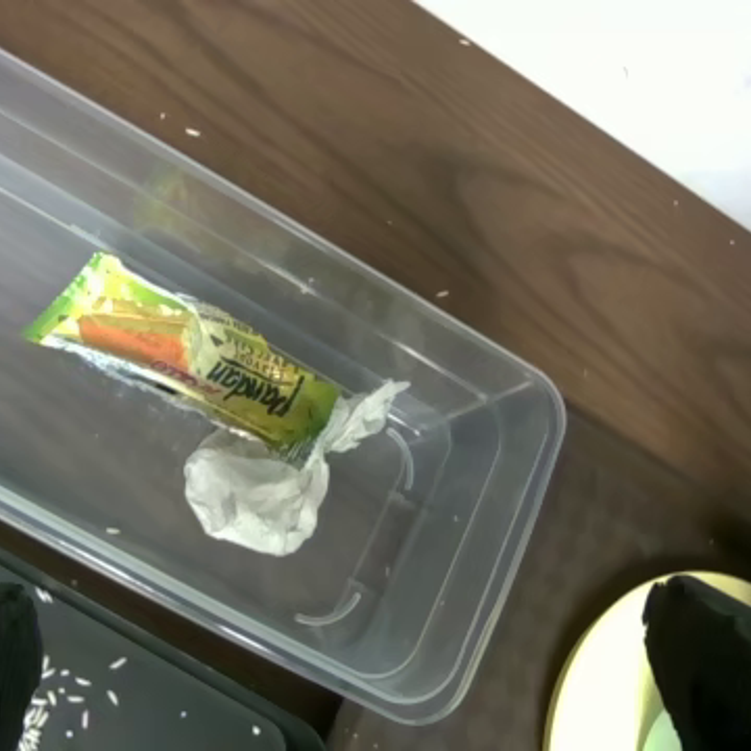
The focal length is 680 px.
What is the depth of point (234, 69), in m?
0.38
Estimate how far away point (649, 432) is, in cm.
38.7
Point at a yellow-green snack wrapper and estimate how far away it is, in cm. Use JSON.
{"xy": [174, 341], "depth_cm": 30.0}
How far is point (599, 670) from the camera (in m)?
0.34
